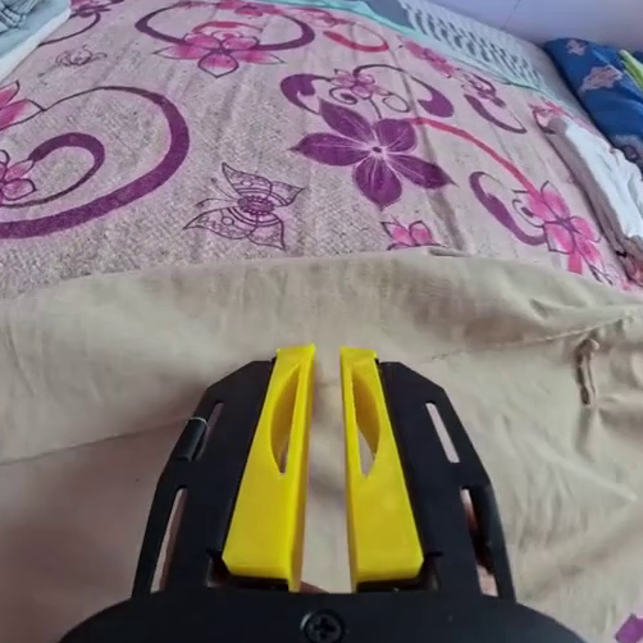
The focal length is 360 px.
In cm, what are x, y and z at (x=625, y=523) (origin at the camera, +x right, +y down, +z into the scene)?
(26.5, 17.0, 21.0)

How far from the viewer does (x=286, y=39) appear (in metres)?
0.453

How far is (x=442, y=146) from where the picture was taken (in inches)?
16.23

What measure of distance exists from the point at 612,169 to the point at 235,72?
0.731 m

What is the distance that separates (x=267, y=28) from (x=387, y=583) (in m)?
0.663

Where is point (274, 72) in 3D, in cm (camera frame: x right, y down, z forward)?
(-6.0, -31.4, 39.3)

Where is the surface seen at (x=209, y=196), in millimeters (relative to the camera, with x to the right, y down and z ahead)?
(-93, -105, 284)

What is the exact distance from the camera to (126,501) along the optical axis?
0.477ft

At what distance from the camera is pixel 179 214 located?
26.7 cm

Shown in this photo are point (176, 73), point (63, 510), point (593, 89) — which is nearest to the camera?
point (63, 510)

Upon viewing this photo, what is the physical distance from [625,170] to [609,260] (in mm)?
417

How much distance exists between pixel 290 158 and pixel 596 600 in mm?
480

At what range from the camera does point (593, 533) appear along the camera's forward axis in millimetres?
202

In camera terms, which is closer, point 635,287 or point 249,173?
point 249,173

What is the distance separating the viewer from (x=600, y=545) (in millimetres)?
200

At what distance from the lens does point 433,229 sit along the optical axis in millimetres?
334

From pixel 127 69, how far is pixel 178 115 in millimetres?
129

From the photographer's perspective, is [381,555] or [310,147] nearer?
[381,555]

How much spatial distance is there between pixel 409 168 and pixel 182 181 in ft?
0.775

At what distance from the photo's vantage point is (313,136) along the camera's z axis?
0.354 meters

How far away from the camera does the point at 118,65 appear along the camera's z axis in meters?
0.337

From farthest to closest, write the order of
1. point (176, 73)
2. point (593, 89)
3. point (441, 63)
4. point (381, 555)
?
point (593, 89), point (441, 63), point (176, 73), point (381, 555)

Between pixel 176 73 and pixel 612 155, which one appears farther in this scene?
pixel 612 155
